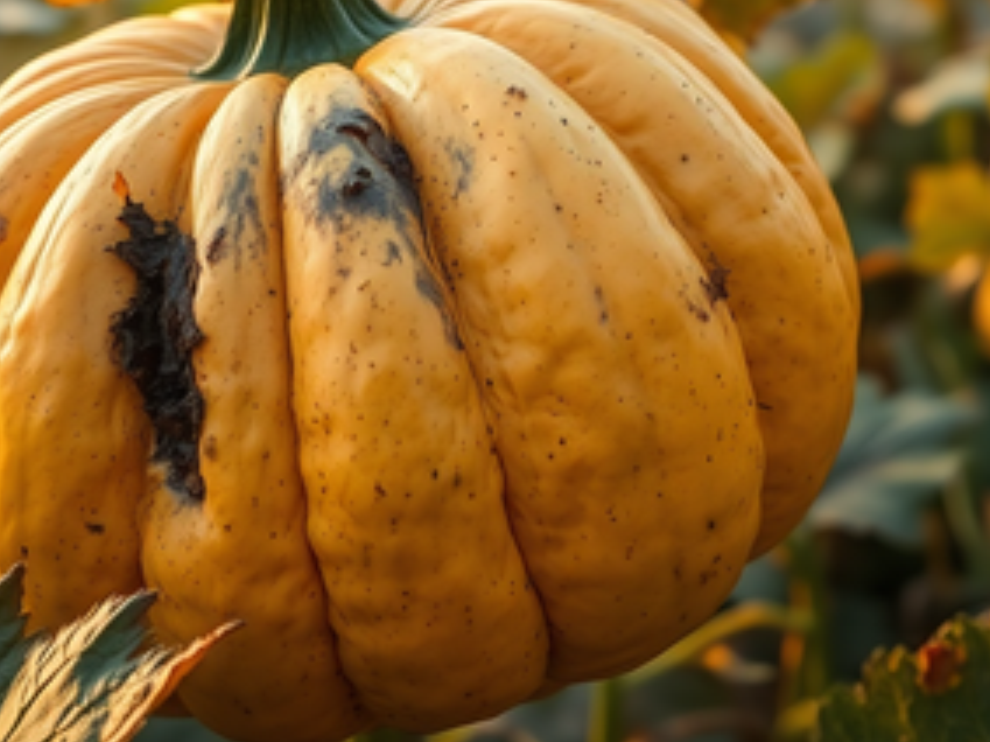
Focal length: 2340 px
Input: need width of the pumpkin rib at [246, 463]
Reply in plain English.
Output: Roughly 3.3 cm.
Input: Can you measure the black mold patch at [162, 341] to the pumpkin rib at [246, 463]? Reply in plain English.
Output: Just about 4.0 cm.
Input: So how far away from us is the black mold patch at [162, 341] in this picture? Reply in plain English.
Output: About 56.4 cm.
Input: The black mold patch at [162, 341] width? Reply in plain English.
Output: 2.1 cm wide.
Input: What's the camera depth reading for the pumpkin rib at [246, 463]? Reply in plain English.
Output: Roughly 54.6 cm from the viewpoint.
